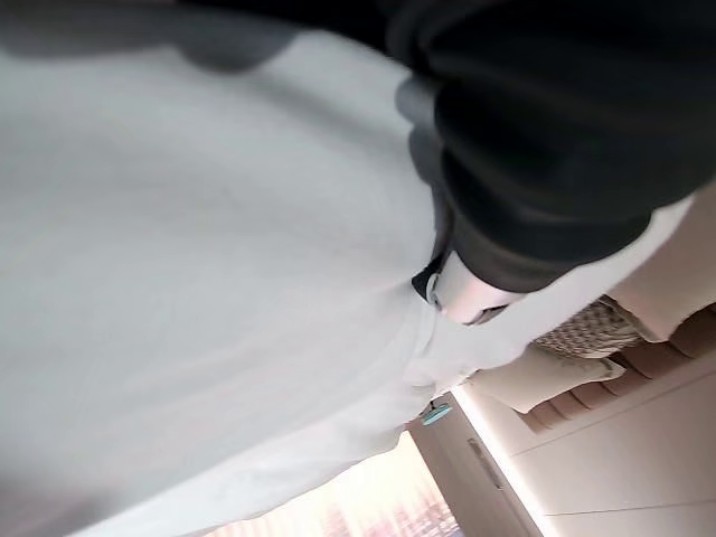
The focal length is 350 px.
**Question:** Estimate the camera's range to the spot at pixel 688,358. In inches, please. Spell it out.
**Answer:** forty-two inches

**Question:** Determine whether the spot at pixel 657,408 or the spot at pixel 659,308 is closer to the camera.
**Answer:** the spot at pixel 659,308

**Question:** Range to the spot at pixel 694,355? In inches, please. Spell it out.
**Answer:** forty-two inches

